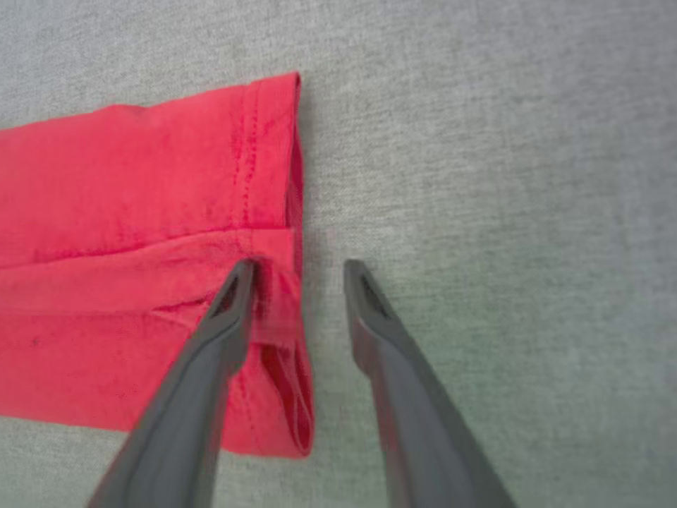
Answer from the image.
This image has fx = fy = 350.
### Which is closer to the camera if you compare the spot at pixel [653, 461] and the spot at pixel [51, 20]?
The spot at pixel [653, 461]

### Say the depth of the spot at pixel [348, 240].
Approx. 4.5 in

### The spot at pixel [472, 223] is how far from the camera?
Approx. 4.3 in

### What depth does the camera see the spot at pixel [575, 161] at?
Approx. 4.1 in

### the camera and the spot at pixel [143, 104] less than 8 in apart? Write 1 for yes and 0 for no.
1

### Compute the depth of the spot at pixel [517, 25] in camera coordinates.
Approx. 4.3 in

